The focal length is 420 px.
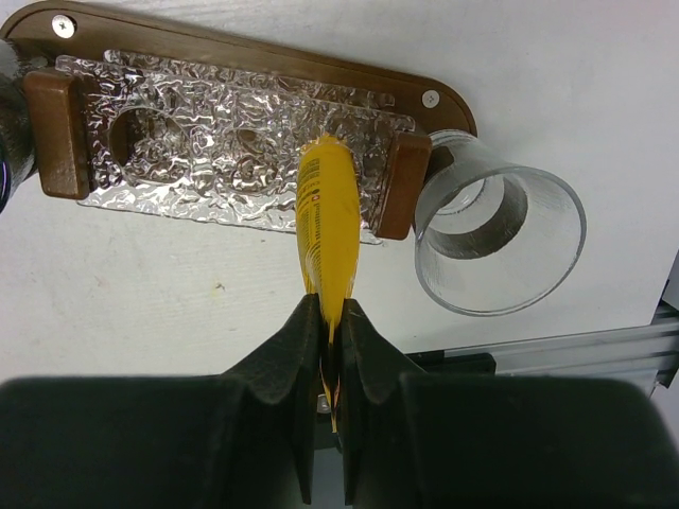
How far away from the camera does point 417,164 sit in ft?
0.70

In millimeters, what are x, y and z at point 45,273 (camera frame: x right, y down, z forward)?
(-247, 17, 349)

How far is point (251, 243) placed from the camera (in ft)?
1.14

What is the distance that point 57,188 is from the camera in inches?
8.07

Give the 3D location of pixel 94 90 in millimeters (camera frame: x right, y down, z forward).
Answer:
(-114, -76, 194)

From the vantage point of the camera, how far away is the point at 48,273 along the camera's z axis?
0.35m

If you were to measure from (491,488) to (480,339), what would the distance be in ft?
1.38

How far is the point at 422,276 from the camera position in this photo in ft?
0.69

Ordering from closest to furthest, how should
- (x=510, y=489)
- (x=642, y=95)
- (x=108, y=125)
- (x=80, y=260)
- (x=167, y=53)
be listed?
1. (x=510, y=489)
2. (x=108, y=125)
3. (x=167, y=53)
4. (x=642, y=95)
5. (x=80, y=260)

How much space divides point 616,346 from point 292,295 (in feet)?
1.15

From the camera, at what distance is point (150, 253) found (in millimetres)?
346

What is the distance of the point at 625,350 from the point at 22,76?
55.3cm

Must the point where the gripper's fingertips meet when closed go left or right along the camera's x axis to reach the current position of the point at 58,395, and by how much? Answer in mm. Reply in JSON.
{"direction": "left", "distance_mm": 19}

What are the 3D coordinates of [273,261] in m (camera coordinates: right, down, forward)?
(-0.055, 0.007, 0.358)

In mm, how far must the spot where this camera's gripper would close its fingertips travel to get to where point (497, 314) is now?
112

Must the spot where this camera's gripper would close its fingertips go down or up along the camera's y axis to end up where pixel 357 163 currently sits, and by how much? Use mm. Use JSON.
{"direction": "up", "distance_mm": 66}

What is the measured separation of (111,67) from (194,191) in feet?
0.22

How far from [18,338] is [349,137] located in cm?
37.3

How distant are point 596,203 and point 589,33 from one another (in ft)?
0.44

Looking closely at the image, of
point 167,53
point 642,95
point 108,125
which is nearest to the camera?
point 108,125

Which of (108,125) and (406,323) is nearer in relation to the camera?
(108,125)

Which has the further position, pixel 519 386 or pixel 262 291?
pixel 262 291

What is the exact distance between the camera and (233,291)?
371 millimetres

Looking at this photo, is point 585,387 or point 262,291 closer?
point 585,387

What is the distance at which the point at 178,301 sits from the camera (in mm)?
373

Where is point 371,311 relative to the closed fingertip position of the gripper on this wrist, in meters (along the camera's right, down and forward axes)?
(0.035, 0.036, 0.243)

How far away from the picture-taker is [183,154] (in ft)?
0.70
